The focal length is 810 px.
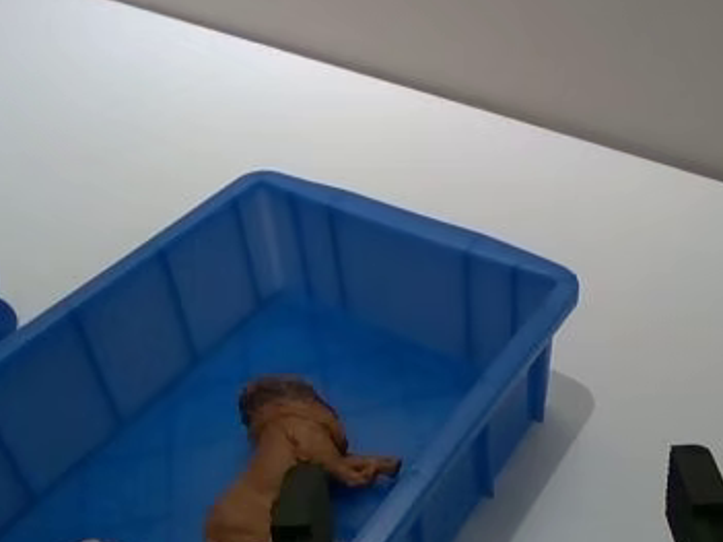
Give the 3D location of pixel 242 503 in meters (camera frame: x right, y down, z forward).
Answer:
(-0.044, 0.087, 0.312)

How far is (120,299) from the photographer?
0.361 metres

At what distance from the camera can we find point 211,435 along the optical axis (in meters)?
0.372

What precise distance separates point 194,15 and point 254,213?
0.411 m

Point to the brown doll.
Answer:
(283, 452)

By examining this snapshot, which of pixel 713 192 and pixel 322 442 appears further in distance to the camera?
pixel 713 192

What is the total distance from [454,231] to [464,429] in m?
0.113

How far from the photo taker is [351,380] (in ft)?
1.281

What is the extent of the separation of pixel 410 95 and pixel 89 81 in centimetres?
25.7

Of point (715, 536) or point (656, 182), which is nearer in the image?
point (715, 536)

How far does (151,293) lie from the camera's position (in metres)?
0.374

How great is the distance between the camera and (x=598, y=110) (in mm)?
540

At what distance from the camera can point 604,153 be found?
1.734 ft

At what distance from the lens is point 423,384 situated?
1.258 ft

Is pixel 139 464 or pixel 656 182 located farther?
pixel 656 182

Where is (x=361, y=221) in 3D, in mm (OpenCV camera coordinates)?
(1, -23, 380)

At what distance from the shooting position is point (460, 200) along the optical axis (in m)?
0.506

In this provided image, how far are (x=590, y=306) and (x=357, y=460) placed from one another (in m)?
0.159
